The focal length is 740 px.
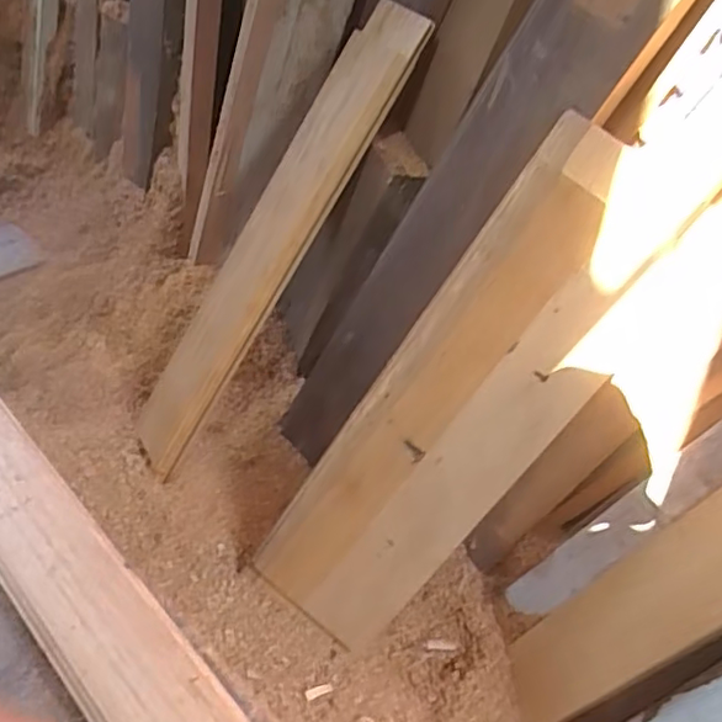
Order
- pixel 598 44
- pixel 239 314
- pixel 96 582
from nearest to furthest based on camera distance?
1. pixel 96 582
2. pixel 598 44
3. pixel 239 314

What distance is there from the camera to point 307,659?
978mm

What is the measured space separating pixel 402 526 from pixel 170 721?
0.420m

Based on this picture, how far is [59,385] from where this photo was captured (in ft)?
3.935

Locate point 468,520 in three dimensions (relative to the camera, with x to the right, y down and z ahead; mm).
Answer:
(127, 188, 865)

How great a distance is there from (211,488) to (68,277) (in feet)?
1.956

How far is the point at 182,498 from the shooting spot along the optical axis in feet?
3.442

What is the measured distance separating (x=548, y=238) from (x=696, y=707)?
0.515 metres

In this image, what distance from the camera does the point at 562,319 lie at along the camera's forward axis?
0.769m

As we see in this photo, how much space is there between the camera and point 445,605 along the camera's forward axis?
3.385 feet

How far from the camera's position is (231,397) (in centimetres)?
116.6

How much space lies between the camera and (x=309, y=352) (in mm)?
1138

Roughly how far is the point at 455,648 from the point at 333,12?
2.845 ft

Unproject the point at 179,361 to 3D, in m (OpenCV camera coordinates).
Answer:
(-0.277, 0.001, 1.120)

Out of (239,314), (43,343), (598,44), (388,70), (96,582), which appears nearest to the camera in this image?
(96,582)

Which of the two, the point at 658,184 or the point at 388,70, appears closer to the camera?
the point at 658,184

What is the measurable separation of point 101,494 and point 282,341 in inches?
13.70

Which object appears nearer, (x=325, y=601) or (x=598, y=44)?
(x=598, y=44)

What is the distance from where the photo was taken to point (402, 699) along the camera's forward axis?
98.3cm

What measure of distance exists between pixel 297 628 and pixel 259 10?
0.869m

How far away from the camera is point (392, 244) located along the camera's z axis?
926mm

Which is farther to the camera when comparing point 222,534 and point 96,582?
point 222,534

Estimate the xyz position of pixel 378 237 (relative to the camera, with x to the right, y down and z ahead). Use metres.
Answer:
(0.024, -0.168, 1.000)
